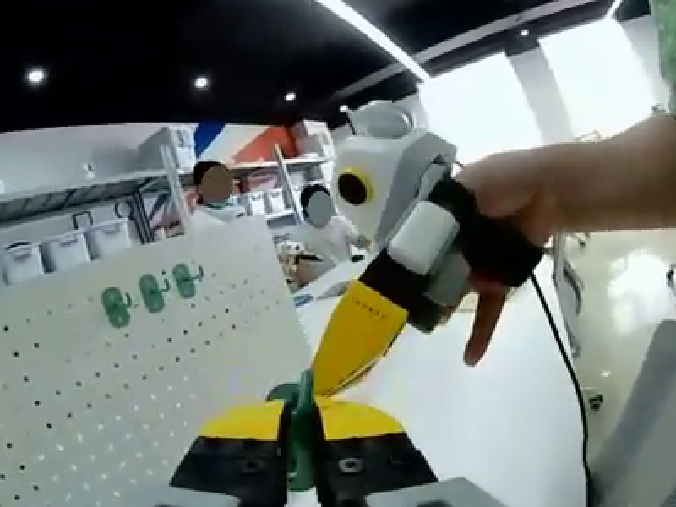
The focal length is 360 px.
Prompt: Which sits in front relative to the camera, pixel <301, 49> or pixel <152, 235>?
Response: pixel <152, 235>

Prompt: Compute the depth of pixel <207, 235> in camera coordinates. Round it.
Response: I'd estimate 0.47 m.

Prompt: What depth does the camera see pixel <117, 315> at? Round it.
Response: 0.33 m or so.

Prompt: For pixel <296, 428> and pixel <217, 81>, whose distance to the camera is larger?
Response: Pixel <217, 81> lies farther out.

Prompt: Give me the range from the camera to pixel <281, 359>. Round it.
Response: Around 0.54 m.

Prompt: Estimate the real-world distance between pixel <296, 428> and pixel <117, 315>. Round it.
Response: Around 0.31 m.

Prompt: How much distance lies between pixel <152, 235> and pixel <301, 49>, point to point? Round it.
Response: About 2.58 m, straight-line.

